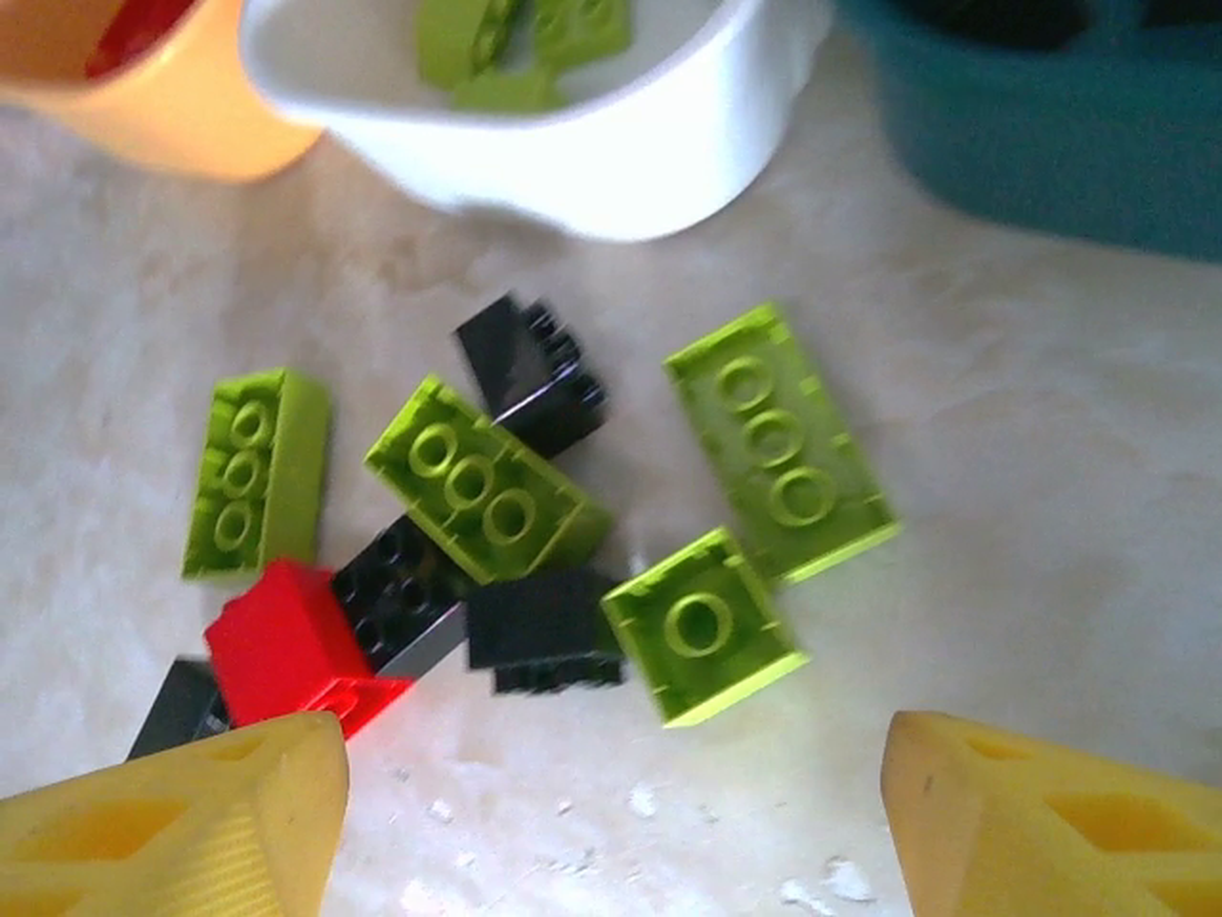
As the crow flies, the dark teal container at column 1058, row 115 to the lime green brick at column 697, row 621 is 115 millimeters.
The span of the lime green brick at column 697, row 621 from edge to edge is 32 millimeters.
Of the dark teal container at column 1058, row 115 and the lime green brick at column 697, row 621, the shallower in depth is the dark teal container.
